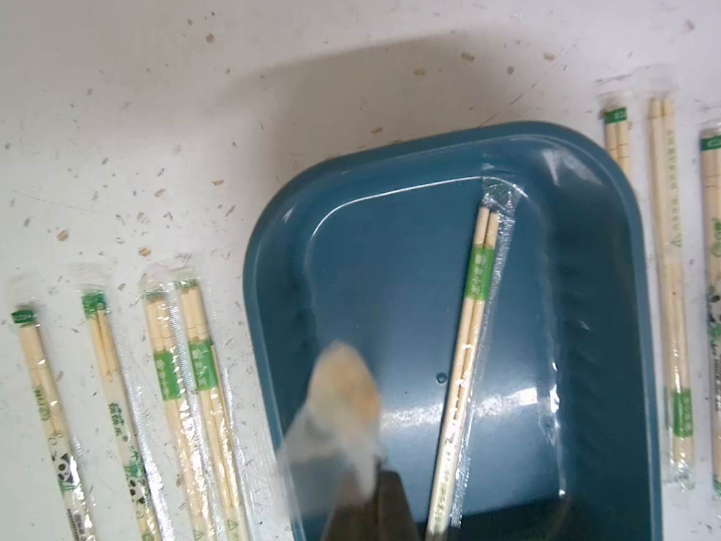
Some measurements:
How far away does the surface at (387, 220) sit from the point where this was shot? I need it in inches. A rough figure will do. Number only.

9

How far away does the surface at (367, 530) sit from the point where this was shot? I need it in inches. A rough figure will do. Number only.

3

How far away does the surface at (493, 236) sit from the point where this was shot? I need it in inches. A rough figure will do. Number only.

9

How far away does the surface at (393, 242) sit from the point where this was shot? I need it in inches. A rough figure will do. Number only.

9

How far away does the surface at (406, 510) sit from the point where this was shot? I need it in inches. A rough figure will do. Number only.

3

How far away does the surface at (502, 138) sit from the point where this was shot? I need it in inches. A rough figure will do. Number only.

6

